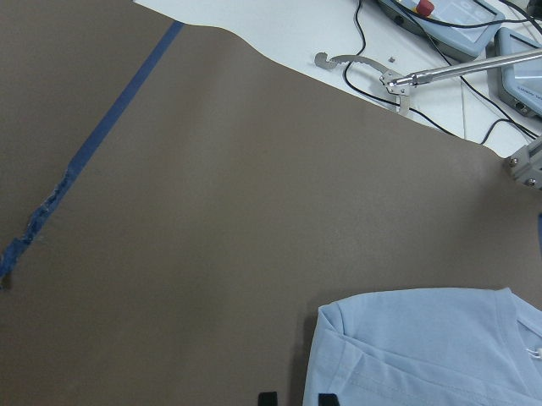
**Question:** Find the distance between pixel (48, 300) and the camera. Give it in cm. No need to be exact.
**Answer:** I'd estimate 23cm.

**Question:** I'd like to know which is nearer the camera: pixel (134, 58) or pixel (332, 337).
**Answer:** Pretty sure it's pixel (332, 337).

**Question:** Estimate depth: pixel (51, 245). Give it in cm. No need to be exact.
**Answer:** It's roughly 24cm from the lens.

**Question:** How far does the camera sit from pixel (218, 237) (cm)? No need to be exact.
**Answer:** Approximately 28cm.

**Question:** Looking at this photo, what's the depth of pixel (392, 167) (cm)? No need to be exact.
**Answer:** Roughly 37cm from the viewpoint.

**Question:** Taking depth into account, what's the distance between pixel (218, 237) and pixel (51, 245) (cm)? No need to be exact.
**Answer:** About 10cm.

